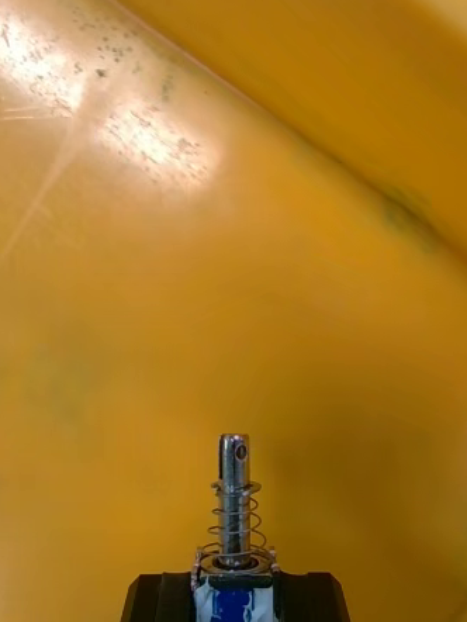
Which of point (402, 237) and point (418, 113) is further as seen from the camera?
point (402, 237)

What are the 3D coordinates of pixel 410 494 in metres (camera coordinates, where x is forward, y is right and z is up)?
(0.143, 0.047, -0.048)

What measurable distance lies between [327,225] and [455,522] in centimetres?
8.6

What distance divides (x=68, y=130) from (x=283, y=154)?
0.169 ft

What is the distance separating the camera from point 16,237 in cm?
13.4

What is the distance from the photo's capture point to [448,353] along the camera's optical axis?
0.141 metres

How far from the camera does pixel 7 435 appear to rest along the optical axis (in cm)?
13.7

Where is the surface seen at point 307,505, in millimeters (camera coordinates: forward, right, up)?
(142, 19, -51)

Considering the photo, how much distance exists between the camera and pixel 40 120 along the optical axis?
0.433ft

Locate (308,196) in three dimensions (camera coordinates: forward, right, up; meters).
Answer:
(0.136, 0.018, 0.028)

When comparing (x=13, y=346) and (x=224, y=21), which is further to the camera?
(x=13, y=346)

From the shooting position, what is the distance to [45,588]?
0.461 feet

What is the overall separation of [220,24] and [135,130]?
1.34 inches

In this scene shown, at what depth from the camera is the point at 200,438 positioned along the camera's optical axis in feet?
0.458

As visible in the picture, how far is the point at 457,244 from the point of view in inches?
5.24

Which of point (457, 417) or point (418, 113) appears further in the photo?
point (457, 417)

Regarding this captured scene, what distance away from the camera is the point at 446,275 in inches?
5.49

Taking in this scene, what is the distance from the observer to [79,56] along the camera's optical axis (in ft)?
0.431

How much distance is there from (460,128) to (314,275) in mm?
56

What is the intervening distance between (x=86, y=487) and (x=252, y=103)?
10.3cm

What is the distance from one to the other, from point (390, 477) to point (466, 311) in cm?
4.7
